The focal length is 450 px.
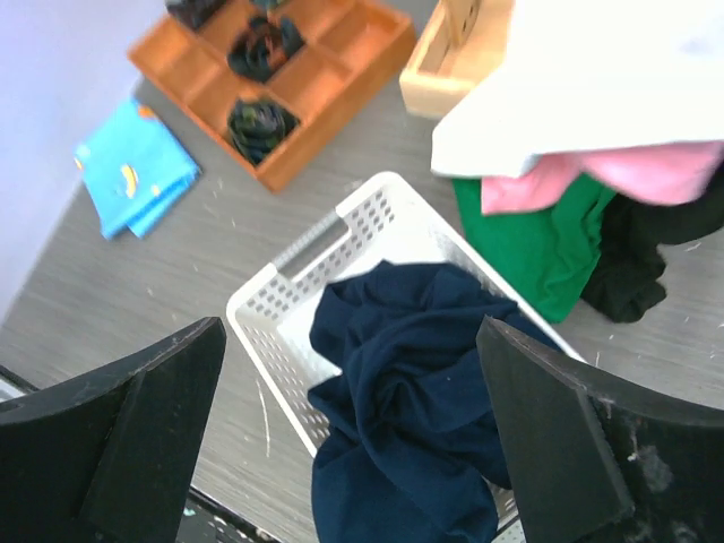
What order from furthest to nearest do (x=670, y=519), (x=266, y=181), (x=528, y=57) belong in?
1. (x=266, y=181)
2. (x=528, y=57)
3. (x=670, y=519)

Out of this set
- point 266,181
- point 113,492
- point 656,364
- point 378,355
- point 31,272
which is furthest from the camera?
point 31,272

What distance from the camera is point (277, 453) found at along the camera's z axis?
17.70 inches

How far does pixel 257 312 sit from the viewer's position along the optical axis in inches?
17.52

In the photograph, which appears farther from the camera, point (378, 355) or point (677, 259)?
point (677, 259)

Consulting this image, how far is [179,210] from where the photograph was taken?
1.933 feet

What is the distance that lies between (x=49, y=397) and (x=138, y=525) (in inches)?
1.34

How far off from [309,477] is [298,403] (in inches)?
3.61

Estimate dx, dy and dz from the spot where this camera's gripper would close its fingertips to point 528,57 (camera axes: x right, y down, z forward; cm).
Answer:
(6.6, -9.9, 1.3)

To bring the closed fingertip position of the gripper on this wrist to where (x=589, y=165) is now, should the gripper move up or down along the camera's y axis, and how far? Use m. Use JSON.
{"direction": "up", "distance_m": 0.062}

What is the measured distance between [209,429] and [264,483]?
86 millimetres

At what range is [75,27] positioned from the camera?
2.142ft

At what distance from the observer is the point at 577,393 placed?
0.276 ft

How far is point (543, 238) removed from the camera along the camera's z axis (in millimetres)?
414

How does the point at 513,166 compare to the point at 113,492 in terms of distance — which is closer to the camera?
the point at 113,492

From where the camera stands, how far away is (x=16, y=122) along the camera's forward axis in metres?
0.622

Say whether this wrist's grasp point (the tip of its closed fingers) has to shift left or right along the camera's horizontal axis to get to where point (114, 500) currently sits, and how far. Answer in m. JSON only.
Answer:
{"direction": "left", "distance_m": 0.044}

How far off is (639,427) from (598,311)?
0.383m

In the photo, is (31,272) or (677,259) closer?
(677,259)

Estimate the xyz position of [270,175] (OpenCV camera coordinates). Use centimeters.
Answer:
(-10.0, -11.9, 52.4)

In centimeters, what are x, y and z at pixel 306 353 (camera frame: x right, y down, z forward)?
(-5.2, 8.1, 46.8)

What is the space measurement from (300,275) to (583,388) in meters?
0.378

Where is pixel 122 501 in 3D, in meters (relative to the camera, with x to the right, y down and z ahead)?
(-0.046, 0.044, 0.087)

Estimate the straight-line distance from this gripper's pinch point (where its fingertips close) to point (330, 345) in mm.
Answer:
301

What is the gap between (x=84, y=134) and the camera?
70.7 centimetres

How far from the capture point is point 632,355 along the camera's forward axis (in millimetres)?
385

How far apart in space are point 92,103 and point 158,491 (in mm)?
783
